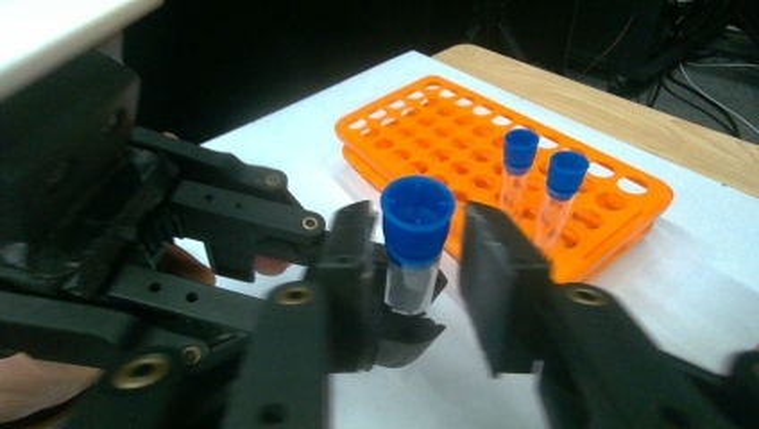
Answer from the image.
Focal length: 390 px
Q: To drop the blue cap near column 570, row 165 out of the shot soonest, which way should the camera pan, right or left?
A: Left.
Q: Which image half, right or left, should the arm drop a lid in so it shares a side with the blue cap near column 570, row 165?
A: Right.
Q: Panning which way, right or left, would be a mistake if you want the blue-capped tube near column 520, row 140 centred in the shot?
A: Left.
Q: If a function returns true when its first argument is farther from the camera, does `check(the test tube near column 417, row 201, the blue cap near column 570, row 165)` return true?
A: No.
